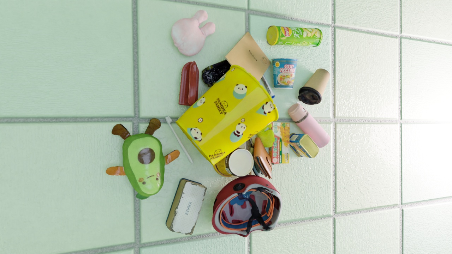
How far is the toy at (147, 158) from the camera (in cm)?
99.2
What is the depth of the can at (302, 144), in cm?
123.5
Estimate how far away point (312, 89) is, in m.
1.214
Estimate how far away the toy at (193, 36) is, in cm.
107.3
